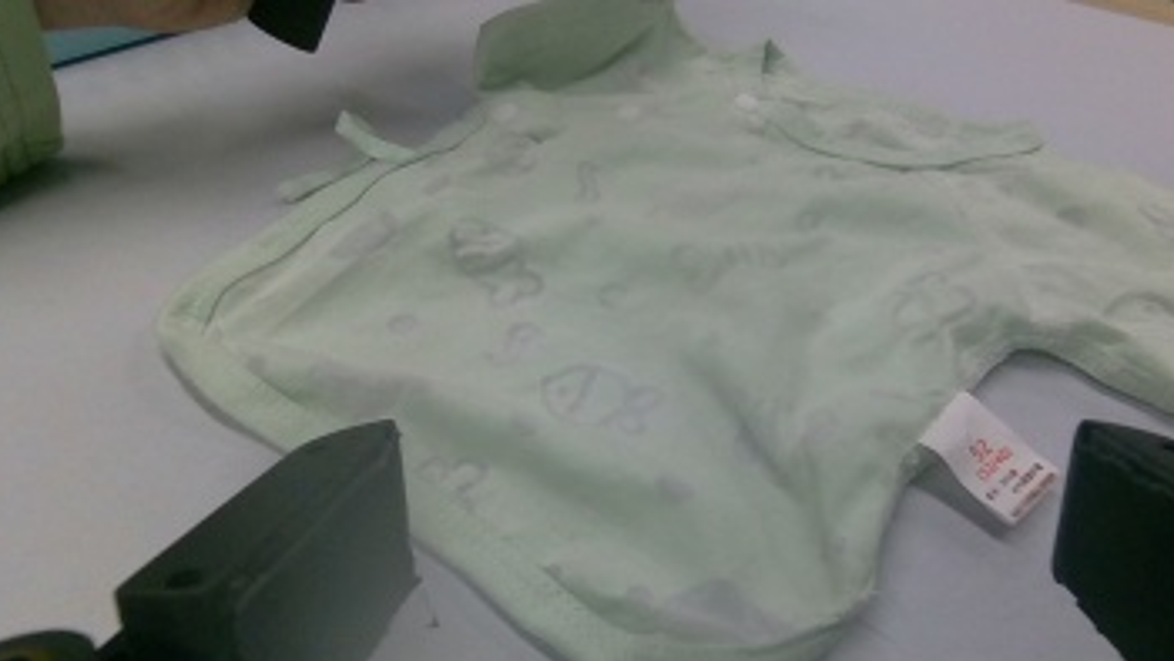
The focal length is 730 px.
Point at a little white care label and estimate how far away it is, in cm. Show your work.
Position in the image: (1001, 468)
Opposite edges: (939, 416), (1035, 500)
Apparent size = √((1035 − 939)² + (500 − 416)²) = 128 px
True size ≈ 2.6 cm
Distance = focal length × true size ÷ apparent size = 730 × 2.6 ÷ 128 = 14.8 cm
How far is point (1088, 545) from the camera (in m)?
0.09
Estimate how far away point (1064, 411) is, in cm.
17.8
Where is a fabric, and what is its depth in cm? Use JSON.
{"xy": [665, 293], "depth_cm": 20.3}
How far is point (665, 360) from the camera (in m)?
0.19
